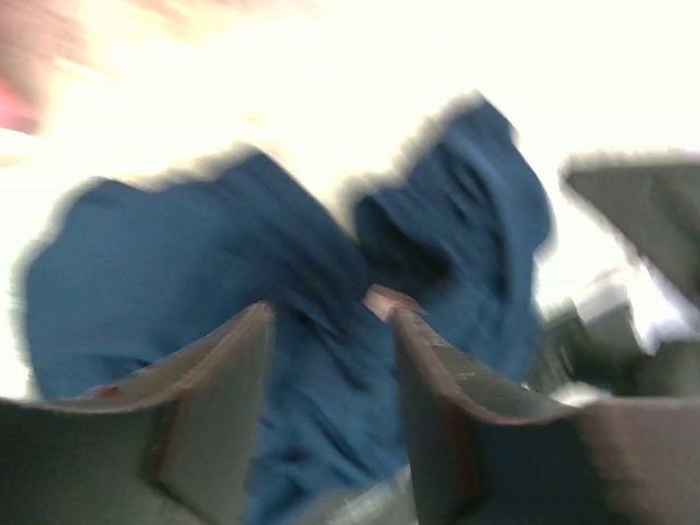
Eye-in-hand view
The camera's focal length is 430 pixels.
far object the point at (359,338) vs the point at (487,332)	point at (487,332)
measured distance the point at (312,265) to the point at (191,208) (m)	0.081
d(the point at (487,332), the point at (92,293)) (m)	0.275
the point at (396,292) camera range (m)	0.301
the point at (92,293) vs the point at (312,265) nearer camera	point at (92,293)
the point at (122,47) depth (m)	0.236
the point at (191,208) distance from lens (m)	0.257
